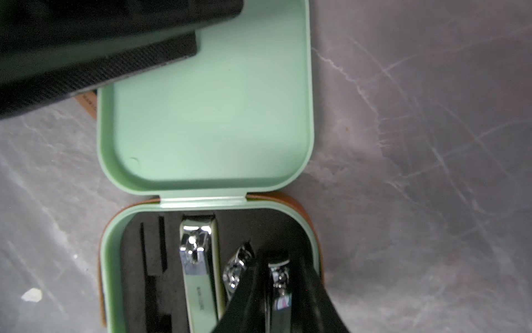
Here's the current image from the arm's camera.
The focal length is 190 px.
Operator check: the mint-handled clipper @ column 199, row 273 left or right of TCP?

Left

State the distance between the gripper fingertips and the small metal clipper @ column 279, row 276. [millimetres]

~7 millimetres

